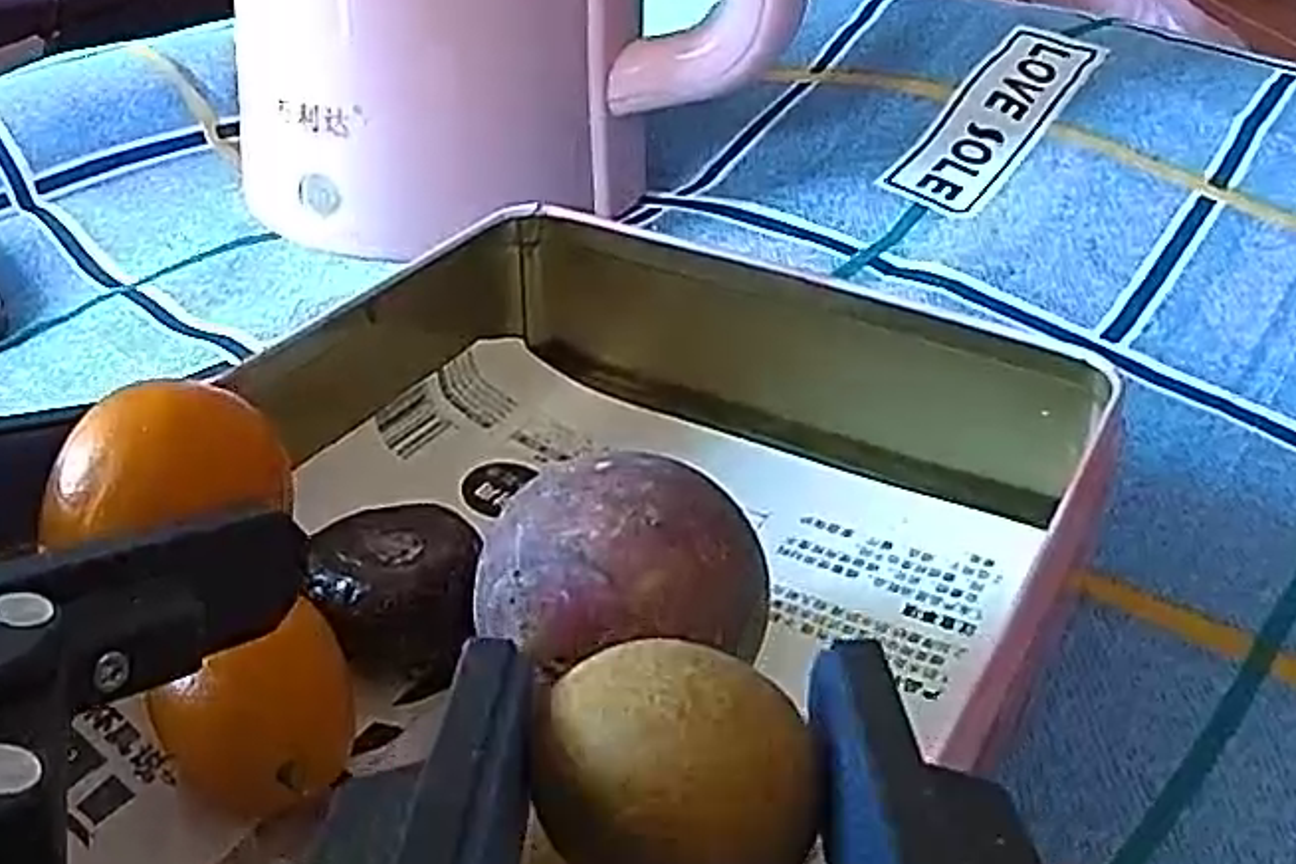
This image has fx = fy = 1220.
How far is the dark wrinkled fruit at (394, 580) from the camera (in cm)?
22.2
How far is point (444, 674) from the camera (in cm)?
21.1
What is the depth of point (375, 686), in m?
0.209
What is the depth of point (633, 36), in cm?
37.0
